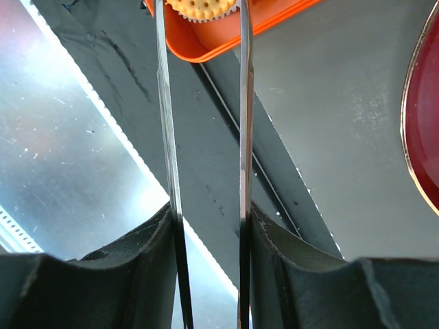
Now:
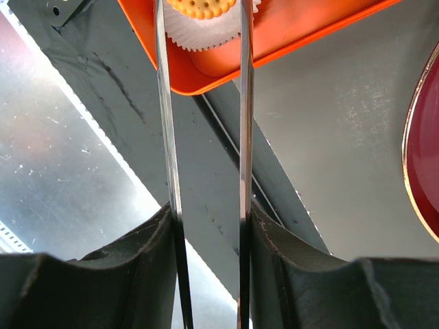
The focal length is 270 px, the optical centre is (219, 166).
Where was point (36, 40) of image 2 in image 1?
[46, 19]
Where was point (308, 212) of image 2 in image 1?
[309, 191]
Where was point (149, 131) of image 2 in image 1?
[153, 109]
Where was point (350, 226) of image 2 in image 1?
[351, 204]
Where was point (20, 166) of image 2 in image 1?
[25, 149]
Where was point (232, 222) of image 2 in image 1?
[233, 203]
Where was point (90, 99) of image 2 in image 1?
[96, 78]
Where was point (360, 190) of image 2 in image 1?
[360, 166]
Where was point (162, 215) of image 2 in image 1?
on the gripper
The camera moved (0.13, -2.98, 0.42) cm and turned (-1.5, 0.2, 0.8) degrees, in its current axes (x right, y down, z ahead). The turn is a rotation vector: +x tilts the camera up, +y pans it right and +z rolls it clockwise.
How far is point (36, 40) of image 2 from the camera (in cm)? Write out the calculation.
Same point in image 1: (46, 19)
Lens distortion: small
With the camera's turn undone = (46, 19) rotated by (1.5, -0.2, -0.8) degrees = (40, 12)
Disparity in y = 12 − 40 = -28 px
Pixels from centre = 12 − 166 = -154 px
Depth = (focal length × move down − pixels from centre × move ahead) / disparity = (270 × (-2.98) − (-154) × 0.42) / (-28) = (-804.6 − (-64.68)) / (-28) = -739.92 / (-28) = 26.4 cm
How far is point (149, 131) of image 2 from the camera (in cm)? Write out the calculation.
Same point in image 1: (153, 109)
Lens distortion: small
With the camera's turn undone = (153, 109) rotated by (1.5, -0.2, -0.8) degrees = (151, 102)
Disparity in y = 102 − 131 = -29 px
Pixels from centre = 102 − 166 = -64 px
Depth = (focal length × move down − pixels from centre × move ahead) / disparity = (270 × (-2.98) − (-64) × 0.42) / (-29) = (-804.6 − (-26.88)) / (-29) = -777.72 / (-29) = 26.8 cm
